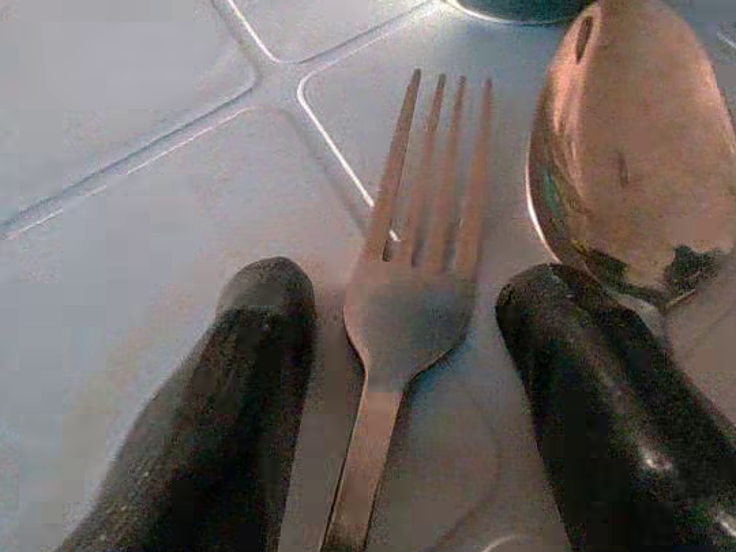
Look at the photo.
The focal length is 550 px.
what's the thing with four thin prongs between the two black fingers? a fork
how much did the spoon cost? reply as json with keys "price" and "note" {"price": null, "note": "can't tell the price from a photo"}
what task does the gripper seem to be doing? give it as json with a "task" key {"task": "probably picking up or placing a fork"}
what depth is the fork at pixel (402, 276) at 103mm.
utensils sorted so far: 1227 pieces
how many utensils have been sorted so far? 1227 pieces
Which lies at a shorter distance from the camera: pixel (237, 394) or pixel (329, 316)? Pixel (237, 394).
